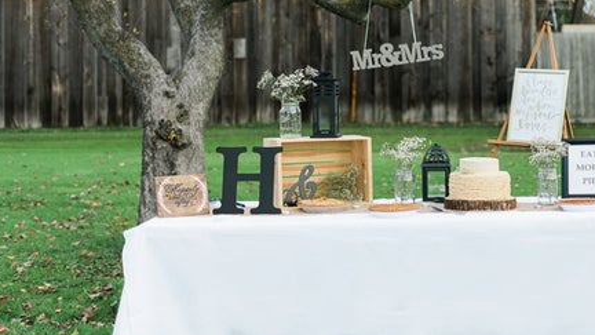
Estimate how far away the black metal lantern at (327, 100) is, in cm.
561.7
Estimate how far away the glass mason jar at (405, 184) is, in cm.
497.7
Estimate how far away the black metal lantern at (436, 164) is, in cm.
530.5
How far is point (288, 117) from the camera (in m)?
5.57
